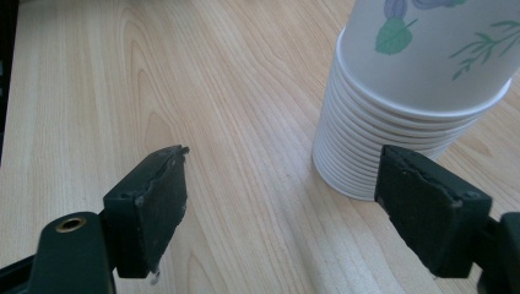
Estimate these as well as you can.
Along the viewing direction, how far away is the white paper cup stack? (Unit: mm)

127 millimeters

